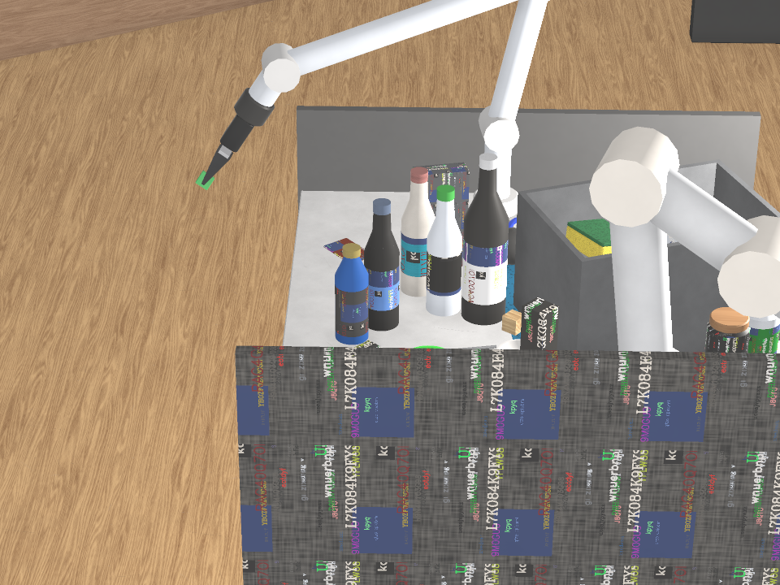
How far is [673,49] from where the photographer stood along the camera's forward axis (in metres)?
6.703

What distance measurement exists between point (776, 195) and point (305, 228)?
232.7cm

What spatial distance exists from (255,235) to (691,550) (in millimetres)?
2906

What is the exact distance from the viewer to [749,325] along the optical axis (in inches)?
131.85

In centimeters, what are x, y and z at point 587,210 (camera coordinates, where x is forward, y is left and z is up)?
(353.8, -33.8, 14.0)

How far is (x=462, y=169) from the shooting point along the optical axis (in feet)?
11.889

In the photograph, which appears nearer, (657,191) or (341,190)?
(657,191)

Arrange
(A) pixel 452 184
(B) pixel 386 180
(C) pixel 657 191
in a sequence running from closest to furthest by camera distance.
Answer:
(C) pixel 657 191, (A) pixel 452 184, (B) pixel 386 180

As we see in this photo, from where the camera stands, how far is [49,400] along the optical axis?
484.5cm

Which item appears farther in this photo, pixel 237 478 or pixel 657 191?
pixel 237 478

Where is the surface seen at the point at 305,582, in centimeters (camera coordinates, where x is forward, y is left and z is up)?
(285.2, 11.6, -40.1)

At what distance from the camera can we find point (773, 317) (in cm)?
334.2

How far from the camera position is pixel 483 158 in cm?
340.8

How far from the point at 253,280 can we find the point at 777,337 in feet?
7.270

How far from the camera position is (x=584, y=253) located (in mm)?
3413

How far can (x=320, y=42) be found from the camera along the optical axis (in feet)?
12.047

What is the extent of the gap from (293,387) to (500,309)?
2.946 ft

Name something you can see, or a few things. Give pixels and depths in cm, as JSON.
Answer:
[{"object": "bottle", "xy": [415, 235], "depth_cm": 355.4}]
